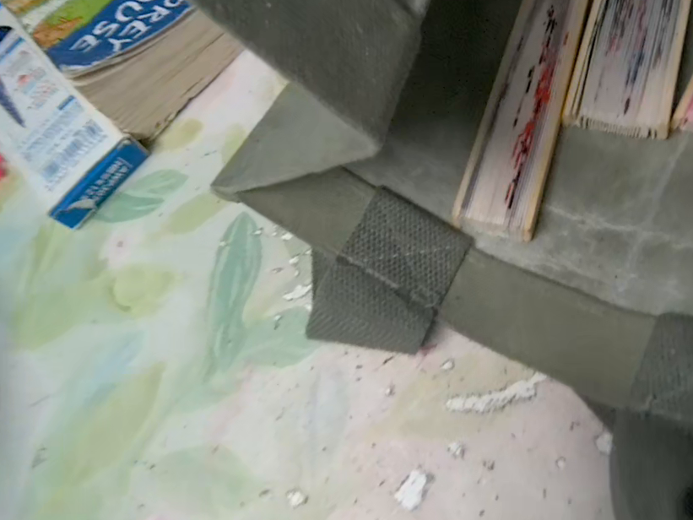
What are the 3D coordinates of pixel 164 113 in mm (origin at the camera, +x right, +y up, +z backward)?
(-86, 69, -307)

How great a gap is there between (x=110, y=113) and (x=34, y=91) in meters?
0.07

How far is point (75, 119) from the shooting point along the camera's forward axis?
315 mm

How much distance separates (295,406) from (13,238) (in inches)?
7.43

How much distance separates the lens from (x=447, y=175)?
0.20 metres

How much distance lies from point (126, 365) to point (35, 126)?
139mm

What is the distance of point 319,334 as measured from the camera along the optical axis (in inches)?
8.00

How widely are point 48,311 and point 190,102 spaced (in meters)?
0.11

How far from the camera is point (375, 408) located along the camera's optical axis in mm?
203

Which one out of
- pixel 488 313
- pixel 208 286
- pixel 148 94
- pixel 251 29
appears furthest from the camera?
pixel 148 94

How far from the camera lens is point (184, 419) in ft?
0.78

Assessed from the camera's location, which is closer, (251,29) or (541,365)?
(251,29)

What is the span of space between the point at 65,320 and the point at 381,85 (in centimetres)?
21.8

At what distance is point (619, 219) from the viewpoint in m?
0.17

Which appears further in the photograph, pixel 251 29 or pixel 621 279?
pixel 621 279

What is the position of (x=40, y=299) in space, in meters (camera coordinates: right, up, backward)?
(-0.134, -0.015, -0.300)

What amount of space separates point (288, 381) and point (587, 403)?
10.9cm

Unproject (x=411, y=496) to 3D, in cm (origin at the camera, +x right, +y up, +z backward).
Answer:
(2.3, -7.0, -18.6)

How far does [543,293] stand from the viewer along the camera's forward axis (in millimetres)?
174

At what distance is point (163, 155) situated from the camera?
30.4 centimetres

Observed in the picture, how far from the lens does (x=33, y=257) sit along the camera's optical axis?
1.031ft

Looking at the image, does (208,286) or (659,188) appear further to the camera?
(208,286)

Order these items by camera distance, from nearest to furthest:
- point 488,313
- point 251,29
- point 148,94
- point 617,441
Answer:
point 251,29 < point 617,441 < point 488,313 < point 148,94
